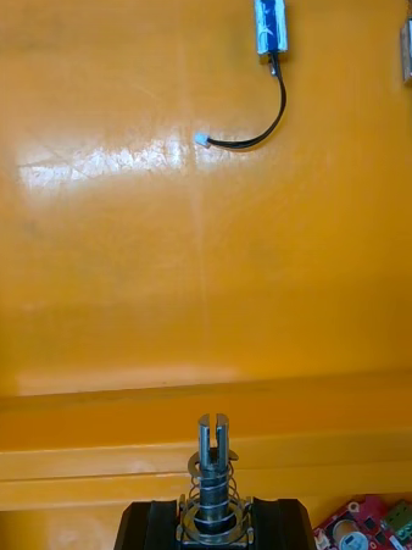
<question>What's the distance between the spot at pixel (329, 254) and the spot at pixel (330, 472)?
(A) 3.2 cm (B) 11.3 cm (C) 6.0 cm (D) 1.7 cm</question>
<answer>(B) 11.3 cm</answer>
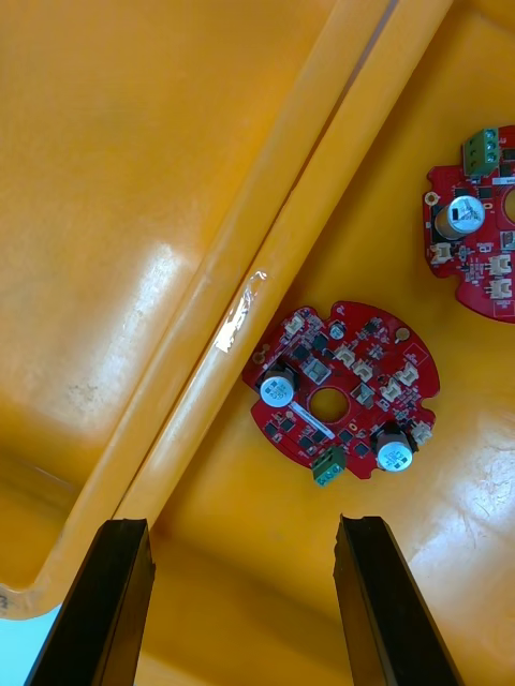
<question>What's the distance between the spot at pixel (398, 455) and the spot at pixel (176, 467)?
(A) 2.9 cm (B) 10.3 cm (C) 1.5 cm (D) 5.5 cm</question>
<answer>(B) 10.3 cm</answer>
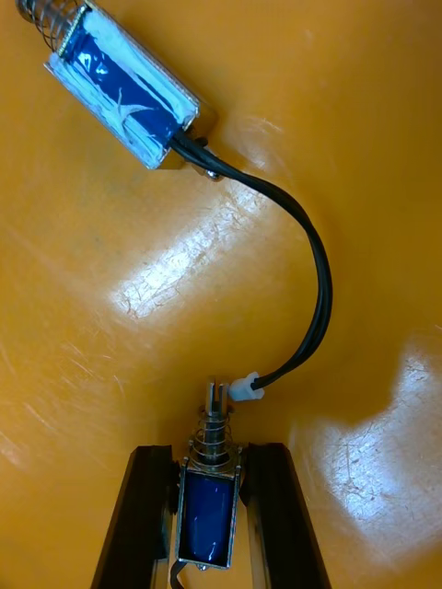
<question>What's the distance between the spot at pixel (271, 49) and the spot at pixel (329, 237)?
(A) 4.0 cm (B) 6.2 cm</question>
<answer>(A) 4.0 cm</answer>
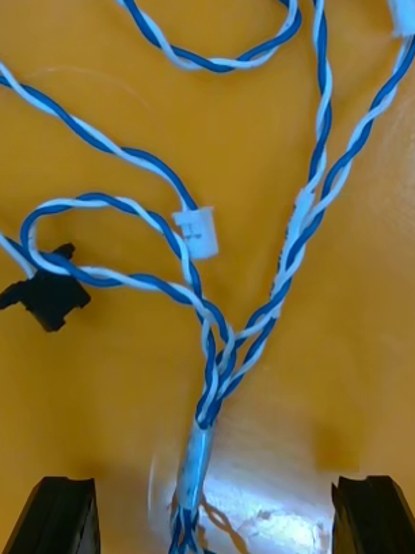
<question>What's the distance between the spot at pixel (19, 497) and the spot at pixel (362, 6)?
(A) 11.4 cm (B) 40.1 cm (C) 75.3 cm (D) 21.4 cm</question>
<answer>(A) 11.4 cm</answer>
